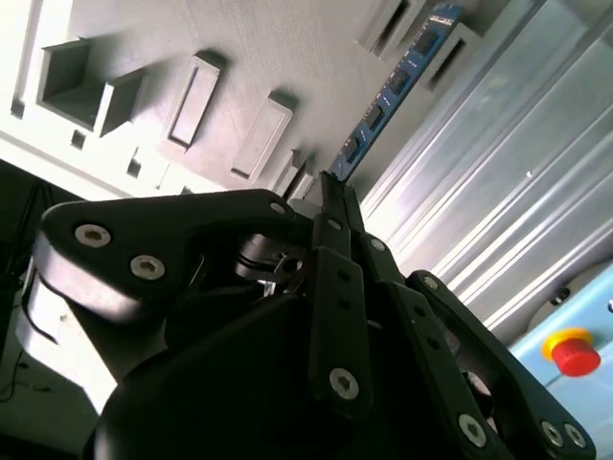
Now find how far the red button seen at column 575, row 354 is from the grey holder plate seen at column 260, row 49. Report lengths in cm. Digits only. 30.0
Compared with the grey holder plate seen at column 260, row 49, is the point at column 435, row 401 farther from the camera? Answer yes or no. No.
The point at column 411, row 120 or the point at column 463, row 236: which one is nearer the camera? point at column 411, row 120
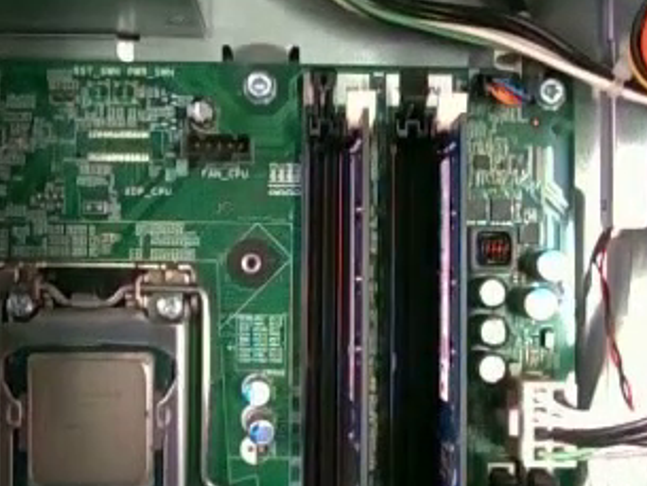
Now find how far the socket seen at column 88, row 429 is from the point at column 153, row 1. Report lengths in cm. Digits only. 10.0
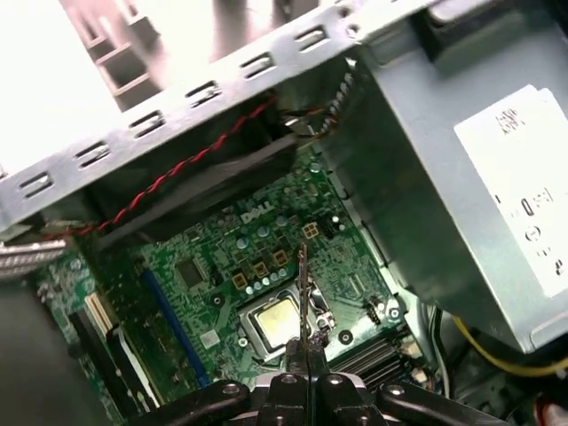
Now find how far the point at column 170, row 173 is from the grey power-supply box seen at column 444, row 177. Report lengths in cm. Digits only. 10.7
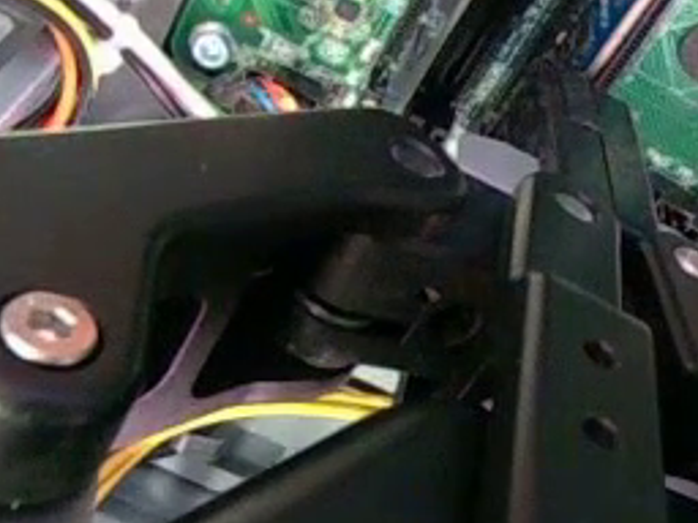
Now find how far the point at column 263, row 437 is from the point at column 612, row 110. Report lengths in cm. Digits only. 13.1
